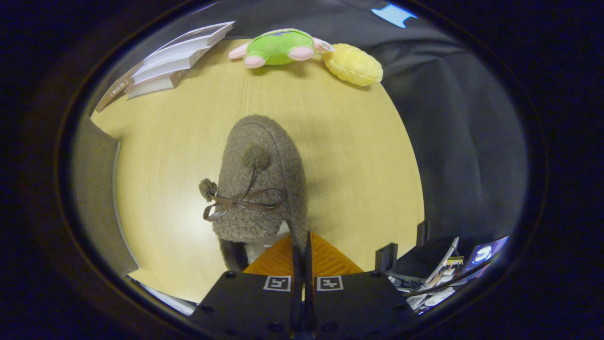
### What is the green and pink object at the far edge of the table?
It is a soft plush toy.

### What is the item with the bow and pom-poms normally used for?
Wearing on a foot

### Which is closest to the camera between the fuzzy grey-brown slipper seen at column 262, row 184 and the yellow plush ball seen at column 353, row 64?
The fuzzy grey-brown slipper

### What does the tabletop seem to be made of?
Light wood or wood laminate

